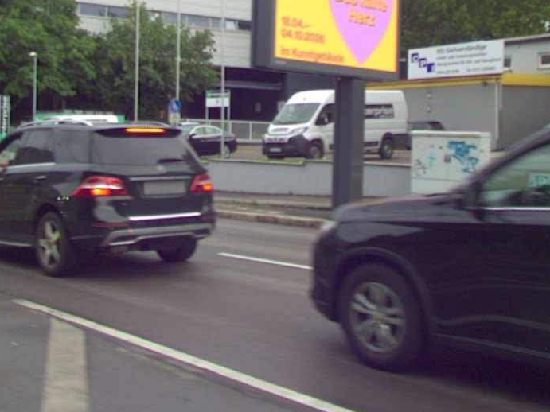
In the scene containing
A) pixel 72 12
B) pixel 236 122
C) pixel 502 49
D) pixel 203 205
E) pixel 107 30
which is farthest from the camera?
pixel 236 122

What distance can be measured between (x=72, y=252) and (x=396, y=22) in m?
12.2

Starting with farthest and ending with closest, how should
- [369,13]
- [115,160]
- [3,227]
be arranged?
[369,13] → [3,227] → [115,160]

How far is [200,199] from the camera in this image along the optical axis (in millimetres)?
9289

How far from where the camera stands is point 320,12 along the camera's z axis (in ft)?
55.5

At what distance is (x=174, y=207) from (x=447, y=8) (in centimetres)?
6016

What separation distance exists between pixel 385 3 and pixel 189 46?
1752 inches

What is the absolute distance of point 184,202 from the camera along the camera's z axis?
29.9ft

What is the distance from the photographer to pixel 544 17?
63695 mm

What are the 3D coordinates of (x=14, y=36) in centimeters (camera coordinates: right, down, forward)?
(-1769, -1121, 5244)

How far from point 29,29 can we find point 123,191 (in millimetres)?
50600

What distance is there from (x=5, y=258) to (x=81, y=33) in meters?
52.4

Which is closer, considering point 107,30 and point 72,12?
point 72,12

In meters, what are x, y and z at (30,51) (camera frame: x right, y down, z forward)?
(-17.19, -10.52, 54.25)

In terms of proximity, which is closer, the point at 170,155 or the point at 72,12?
the point at 170,155

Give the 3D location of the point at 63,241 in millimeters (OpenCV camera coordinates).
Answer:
(-2334, 374, 8692)

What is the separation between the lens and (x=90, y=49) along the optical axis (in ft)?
184

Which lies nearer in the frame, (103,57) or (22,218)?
(22,218)

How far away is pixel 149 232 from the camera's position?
28.9 ft

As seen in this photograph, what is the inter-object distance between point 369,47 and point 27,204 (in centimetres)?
1088

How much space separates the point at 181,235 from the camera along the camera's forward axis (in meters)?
9.20

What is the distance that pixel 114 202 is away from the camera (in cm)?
855

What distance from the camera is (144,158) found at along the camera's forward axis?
875 centimetres
